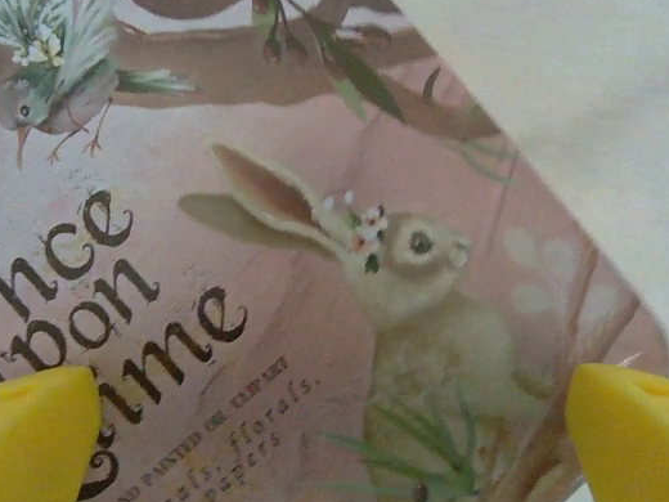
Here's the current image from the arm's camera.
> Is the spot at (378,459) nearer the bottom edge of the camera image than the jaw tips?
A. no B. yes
B
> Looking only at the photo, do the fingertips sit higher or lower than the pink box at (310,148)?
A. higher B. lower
B
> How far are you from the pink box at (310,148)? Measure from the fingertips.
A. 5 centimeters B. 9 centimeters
A
